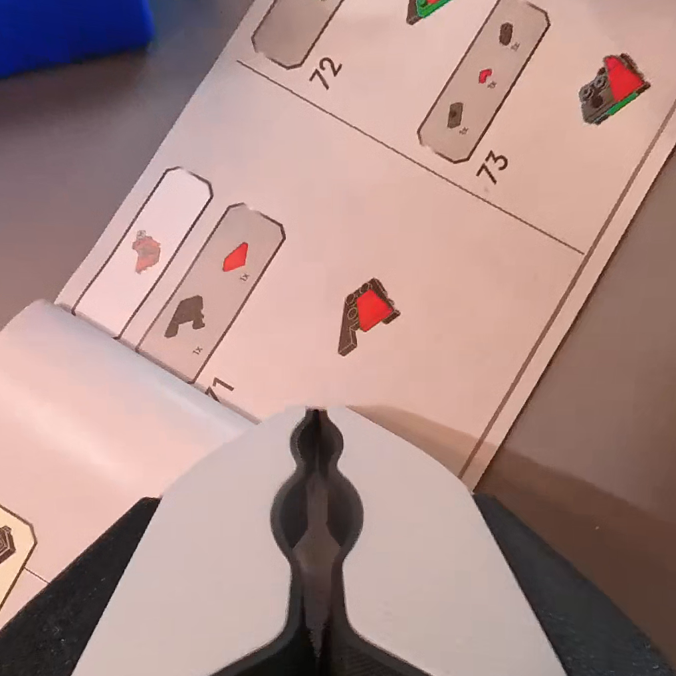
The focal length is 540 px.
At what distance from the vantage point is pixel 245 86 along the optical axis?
0.574 feet

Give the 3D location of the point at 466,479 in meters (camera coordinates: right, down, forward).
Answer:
(0.035, 0.040, 0.143)

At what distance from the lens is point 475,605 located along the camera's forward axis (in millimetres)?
70

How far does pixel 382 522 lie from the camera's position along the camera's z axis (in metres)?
0.09

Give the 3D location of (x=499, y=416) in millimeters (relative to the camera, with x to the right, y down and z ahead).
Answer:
(45, 23, 148)

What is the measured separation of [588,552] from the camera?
13.9 cm

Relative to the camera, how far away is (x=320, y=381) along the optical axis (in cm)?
15.0

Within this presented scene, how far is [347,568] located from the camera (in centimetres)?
7.5

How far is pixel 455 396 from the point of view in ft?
0.49

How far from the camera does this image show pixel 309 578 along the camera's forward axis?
0.13m

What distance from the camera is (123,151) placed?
168mm
